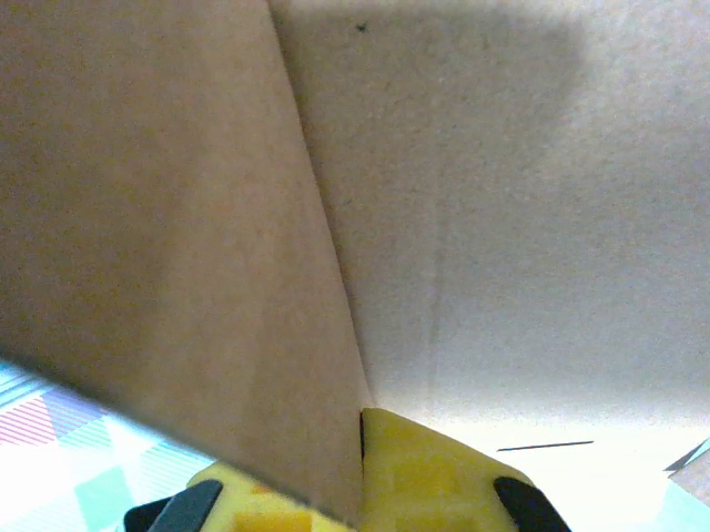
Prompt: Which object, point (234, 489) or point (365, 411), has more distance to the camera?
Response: point (365, 411)

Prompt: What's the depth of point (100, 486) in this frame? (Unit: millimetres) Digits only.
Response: 759

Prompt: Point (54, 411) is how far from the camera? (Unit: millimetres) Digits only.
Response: 788

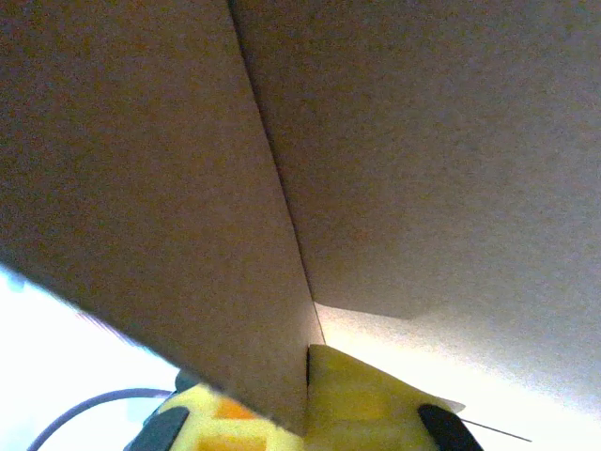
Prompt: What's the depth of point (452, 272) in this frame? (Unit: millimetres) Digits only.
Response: 69

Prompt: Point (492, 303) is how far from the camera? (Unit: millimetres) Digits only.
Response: 71

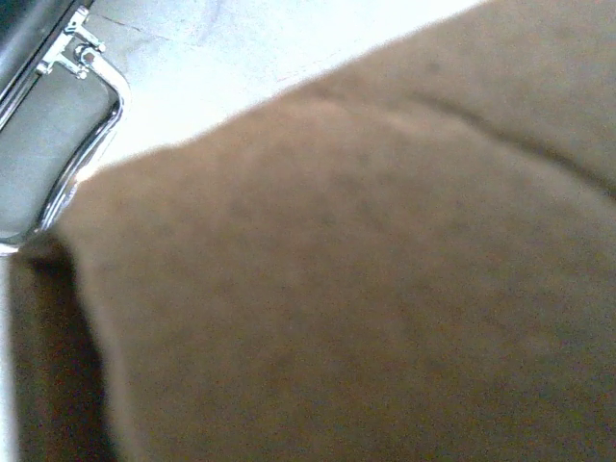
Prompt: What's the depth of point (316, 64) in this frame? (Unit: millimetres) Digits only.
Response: 247

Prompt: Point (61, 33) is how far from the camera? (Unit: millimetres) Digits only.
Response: 151

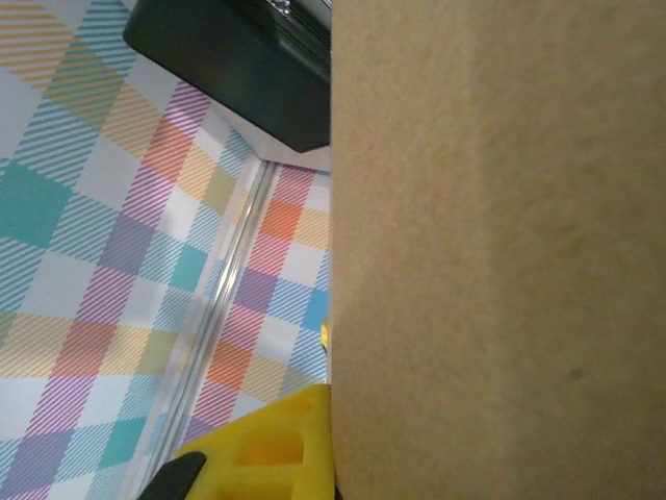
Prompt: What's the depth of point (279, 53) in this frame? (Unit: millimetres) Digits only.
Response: 432

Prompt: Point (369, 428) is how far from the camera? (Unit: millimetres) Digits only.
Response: 58

